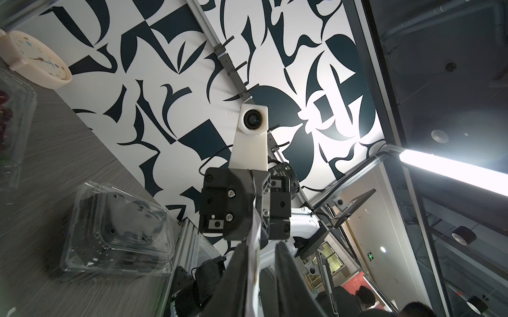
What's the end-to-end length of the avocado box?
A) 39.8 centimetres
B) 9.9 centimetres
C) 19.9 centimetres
C) 19.9 centimetres
